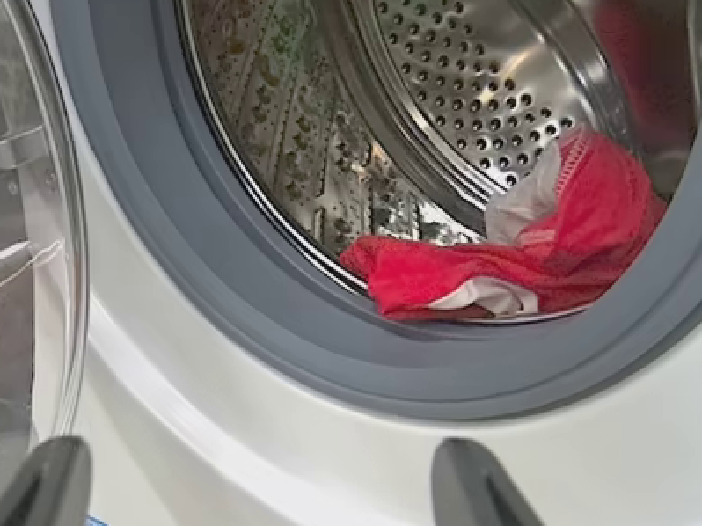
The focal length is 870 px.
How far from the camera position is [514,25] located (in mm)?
732

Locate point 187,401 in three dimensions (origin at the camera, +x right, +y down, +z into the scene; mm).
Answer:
(-103, 88, 531)

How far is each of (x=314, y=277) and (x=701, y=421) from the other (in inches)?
9.77

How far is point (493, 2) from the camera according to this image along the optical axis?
735mm

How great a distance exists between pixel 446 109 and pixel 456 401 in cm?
41.6

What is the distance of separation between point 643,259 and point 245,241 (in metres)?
0.256

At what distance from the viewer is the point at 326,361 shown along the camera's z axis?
454 millimetres

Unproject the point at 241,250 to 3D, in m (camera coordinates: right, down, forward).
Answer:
(-0.066, -0.007, 0.518)

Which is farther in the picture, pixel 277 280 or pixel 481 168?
pixel 481 168

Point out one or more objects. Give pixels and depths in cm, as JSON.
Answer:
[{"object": "clothes", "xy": [532, 245], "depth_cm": 46.9}]

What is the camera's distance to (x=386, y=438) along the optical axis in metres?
0.451

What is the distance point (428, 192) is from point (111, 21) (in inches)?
14.37

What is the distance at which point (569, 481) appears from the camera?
1.289 feet

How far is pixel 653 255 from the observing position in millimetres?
331

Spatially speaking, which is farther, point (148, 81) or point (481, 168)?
point (481, 168)

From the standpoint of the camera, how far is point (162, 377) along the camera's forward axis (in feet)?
1.761

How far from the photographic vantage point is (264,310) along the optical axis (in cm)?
48.1
